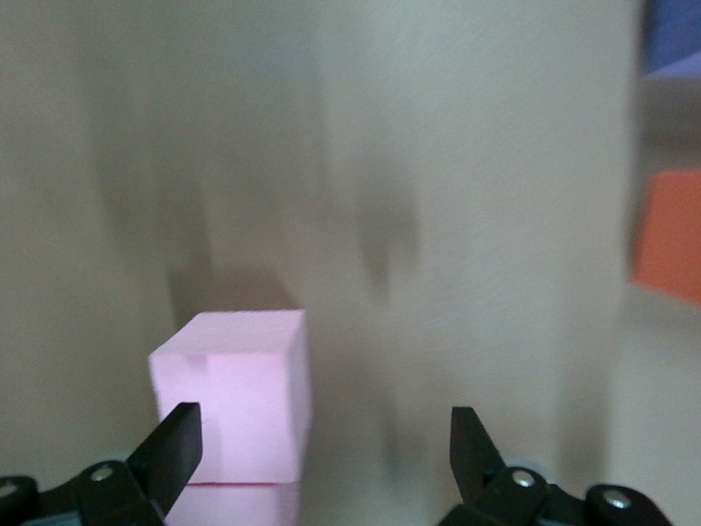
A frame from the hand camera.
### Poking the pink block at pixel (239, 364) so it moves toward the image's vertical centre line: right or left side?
left

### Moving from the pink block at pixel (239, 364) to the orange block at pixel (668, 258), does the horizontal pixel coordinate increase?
yes

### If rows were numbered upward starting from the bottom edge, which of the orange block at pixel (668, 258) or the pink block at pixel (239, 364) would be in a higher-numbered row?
the orange block

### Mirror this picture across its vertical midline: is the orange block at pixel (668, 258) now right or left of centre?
left

